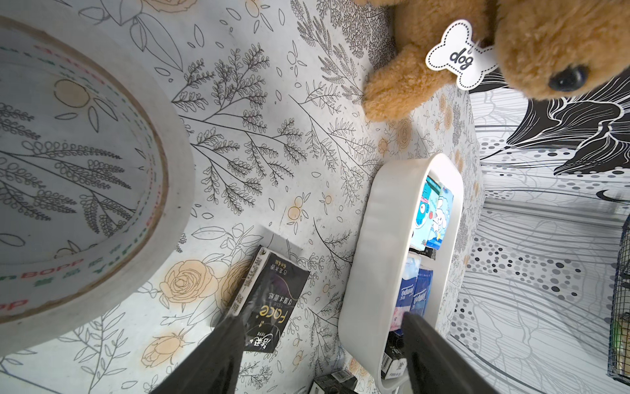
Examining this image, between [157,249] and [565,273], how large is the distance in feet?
3.32

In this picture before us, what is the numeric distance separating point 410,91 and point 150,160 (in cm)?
21.6

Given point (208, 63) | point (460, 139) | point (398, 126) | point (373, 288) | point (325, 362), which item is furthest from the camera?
point (460, 139)

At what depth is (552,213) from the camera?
0.72 metres

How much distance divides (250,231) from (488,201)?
0.94 metres

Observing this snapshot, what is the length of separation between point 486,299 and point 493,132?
51.8cm

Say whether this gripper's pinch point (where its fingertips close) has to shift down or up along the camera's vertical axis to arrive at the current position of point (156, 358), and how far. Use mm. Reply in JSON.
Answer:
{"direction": "down", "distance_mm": 40}

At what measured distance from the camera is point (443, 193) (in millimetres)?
264

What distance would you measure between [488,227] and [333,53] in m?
0.89

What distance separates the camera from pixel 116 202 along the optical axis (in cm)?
11.2

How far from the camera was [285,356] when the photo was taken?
8.26 inches

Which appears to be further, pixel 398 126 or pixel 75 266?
pixel 398 126

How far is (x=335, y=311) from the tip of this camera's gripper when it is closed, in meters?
0.18

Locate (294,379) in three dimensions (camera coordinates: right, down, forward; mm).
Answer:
(-24, 171, 224)

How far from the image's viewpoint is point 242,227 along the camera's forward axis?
0.16 m

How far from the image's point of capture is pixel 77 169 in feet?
0.33

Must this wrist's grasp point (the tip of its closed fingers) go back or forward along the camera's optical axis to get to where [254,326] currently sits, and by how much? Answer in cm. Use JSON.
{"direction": "forward", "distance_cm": 5.8}

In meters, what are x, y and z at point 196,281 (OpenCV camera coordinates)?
(-0.080, 0.051, 0.145)

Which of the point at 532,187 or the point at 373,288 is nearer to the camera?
the point at 373,288

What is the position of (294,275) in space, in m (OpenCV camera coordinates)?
(-0.018, 0.056, 0.172)

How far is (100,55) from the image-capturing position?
2.89 inches

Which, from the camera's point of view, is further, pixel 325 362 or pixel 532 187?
pixel 532 187

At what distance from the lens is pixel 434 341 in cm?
7.1

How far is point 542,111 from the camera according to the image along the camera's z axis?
47.0 centimetres

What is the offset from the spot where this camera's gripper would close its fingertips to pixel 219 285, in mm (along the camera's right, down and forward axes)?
(-70, 7, 60)

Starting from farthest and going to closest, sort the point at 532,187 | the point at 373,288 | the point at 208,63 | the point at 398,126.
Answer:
the point at 532,187 → the point at 398,126 → the point at 373,288 → the point at 208,63

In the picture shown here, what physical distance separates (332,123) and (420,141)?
0.667 ft
